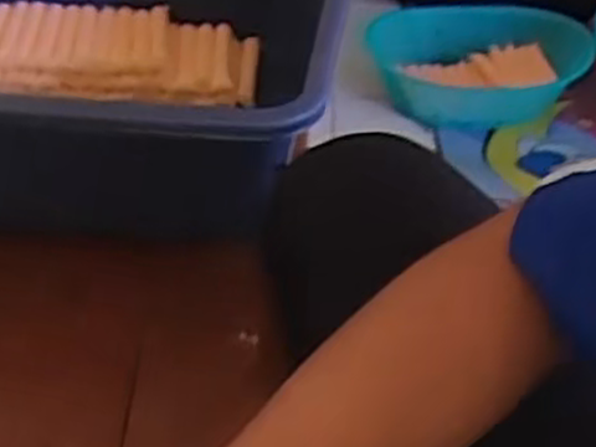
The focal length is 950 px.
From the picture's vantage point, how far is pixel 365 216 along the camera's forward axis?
23.41 inches

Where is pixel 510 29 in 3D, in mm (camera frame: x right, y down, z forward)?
(332, -305, 1539)

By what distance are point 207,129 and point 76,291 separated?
159 mm

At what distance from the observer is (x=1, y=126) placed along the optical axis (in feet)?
2.116

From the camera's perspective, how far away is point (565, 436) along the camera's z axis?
1.751ft

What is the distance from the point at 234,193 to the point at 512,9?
101.5 centimetres

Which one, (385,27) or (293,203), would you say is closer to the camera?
(293,203)

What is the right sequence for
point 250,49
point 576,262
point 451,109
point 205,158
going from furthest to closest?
point 451,109 > point 250,49 > point 205,158 > point 576,262

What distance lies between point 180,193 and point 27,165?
0.367ft

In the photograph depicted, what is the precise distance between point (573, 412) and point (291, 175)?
211 millimetres

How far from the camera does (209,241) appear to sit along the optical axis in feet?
2.370

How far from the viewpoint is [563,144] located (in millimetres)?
1416

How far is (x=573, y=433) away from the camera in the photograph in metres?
0.531

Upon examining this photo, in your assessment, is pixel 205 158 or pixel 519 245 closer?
pixel 519 245

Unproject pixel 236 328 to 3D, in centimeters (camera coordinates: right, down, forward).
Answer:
(-4.4, 7.5, 67.5)

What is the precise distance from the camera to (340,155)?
593 mm

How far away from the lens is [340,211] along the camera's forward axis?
59.5 centimetres

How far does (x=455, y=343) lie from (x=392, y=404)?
37mm

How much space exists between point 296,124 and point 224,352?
0.547 feet

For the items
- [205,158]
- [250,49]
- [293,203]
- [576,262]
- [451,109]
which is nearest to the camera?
[576,262]

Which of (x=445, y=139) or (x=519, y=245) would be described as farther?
(x=445, y=139)

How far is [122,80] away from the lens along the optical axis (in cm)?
88.3

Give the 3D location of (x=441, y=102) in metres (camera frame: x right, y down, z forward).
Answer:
(0.207, -0.176, 1.417)
